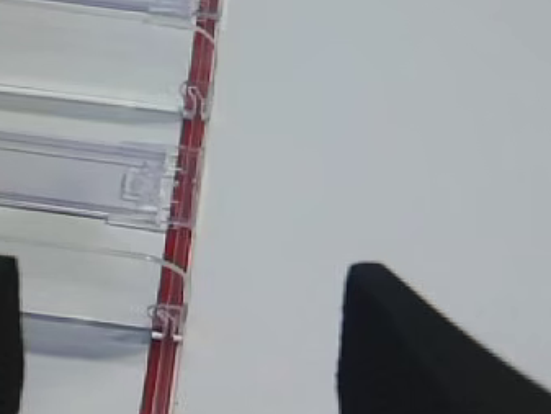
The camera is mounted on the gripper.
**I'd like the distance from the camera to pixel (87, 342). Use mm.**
approximately 293 mm

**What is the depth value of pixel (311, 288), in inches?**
approximately 12.6 in

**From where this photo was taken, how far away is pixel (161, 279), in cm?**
approximately 31.0 cm

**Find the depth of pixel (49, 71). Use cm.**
approximately 35.7 cm

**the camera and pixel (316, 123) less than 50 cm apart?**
yes

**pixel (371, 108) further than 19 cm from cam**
yes

